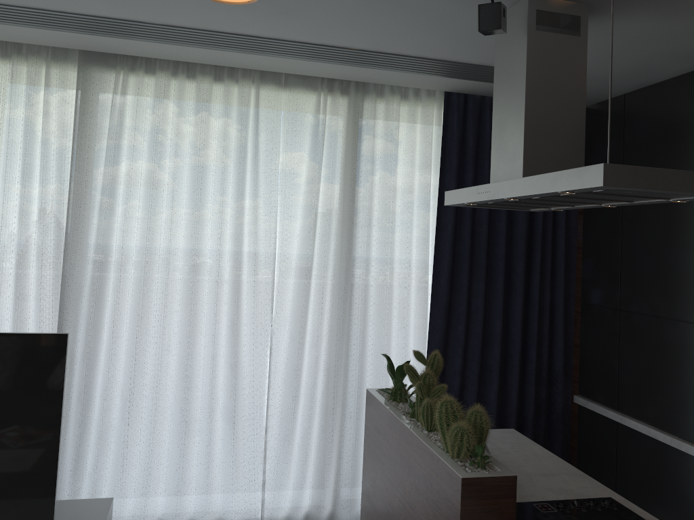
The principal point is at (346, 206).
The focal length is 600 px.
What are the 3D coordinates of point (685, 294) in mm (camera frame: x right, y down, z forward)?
(1639, 424, 2899)

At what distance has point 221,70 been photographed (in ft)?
11.1

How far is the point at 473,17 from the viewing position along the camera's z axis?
2416 mm

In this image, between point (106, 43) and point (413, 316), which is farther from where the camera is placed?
point (413, 316)

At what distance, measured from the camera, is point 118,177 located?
10.6ft

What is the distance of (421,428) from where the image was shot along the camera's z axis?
2167mm

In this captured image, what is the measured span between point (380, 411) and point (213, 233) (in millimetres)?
1406

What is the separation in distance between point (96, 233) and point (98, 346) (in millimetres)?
596

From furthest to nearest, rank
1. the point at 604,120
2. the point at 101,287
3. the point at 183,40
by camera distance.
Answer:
the point at 604,120 > the point at 101,287 > the point at 183,40

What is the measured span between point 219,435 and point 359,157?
68.7 inches

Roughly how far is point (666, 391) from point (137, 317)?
8.93ft

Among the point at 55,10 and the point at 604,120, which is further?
the point at 604,120

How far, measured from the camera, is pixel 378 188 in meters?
3.58

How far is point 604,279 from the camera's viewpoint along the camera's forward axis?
349 cm

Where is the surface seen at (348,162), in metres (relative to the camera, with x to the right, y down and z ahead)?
(0.01, -0.26, 3.49)

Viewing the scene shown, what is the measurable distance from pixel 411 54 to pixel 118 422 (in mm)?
2436

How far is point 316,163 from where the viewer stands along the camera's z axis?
3.40 metres

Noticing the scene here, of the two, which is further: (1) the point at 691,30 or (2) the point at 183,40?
(2) the point at 183,40

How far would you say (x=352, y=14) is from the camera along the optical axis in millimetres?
2445

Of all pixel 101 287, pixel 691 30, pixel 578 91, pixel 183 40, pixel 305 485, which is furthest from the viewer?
pixel 305 485

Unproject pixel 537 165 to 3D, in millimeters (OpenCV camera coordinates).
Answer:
(684, -147, 2145)

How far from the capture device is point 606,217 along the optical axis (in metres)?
3.50

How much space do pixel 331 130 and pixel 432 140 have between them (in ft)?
2.01
